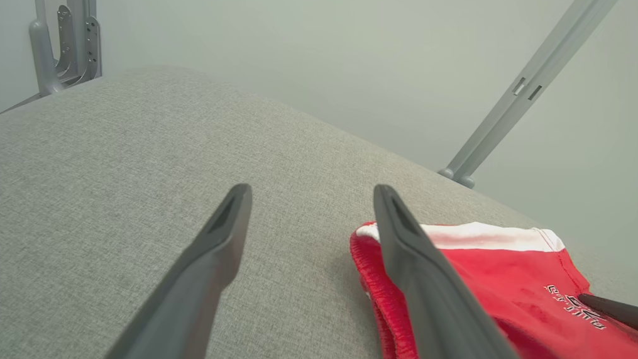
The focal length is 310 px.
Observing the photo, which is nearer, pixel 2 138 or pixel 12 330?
pixel 12 330

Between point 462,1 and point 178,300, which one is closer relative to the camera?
point 178,300

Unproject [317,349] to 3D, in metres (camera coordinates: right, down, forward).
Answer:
(-0.001, 0.105, 0.187)

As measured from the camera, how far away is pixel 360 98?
0.703 metres

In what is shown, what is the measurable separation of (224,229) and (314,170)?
233 millimetres

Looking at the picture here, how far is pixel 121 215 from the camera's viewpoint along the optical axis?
7.85 inches

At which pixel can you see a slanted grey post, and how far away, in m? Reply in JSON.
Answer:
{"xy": [529, 80], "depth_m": 0.639}

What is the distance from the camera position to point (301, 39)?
647 millimetres

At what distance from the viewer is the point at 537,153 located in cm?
72.3

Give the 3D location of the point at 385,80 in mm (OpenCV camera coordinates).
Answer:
(145, -216, 675)

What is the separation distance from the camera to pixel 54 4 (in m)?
0.573

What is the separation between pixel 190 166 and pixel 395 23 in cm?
53.3

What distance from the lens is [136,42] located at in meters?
0.693

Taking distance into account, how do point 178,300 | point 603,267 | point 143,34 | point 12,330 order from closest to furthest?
point 178,300 < point 12,330 < point 603,267 < point 143,34

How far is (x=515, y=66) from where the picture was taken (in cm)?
62.6

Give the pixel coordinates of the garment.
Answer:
(516, 300)

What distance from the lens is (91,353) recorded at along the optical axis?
0.143m

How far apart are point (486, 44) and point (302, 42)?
14.50 inches

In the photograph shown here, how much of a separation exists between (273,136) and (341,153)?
84mm
